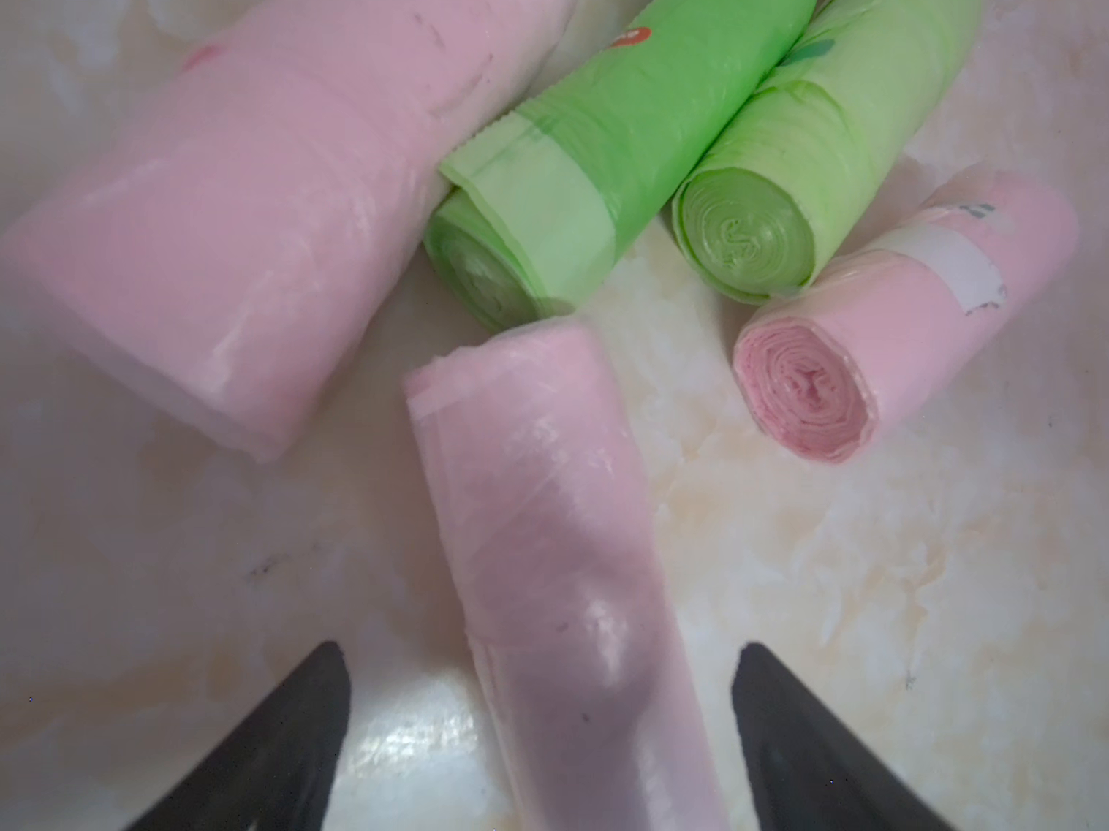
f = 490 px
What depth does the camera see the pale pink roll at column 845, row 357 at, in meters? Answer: 0.136 m.
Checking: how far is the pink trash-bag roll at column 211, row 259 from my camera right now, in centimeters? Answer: 8.1 cm.
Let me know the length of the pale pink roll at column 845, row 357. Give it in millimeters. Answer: 136 mm.
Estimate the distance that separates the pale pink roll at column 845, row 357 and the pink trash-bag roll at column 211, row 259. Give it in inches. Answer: 5.9 in.
